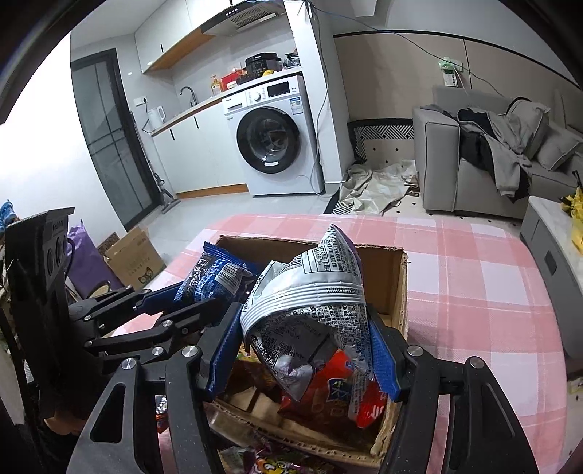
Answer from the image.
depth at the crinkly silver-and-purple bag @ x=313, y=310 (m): 0.09
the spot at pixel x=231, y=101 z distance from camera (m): 1.55
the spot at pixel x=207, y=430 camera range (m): 0.04
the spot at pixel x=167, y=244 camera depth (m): 1.85
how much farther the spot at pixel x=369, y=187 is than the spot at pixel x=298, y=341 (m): 1.55
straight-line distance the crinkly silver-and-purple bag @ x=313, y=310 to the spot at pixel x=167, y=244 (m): 2.18
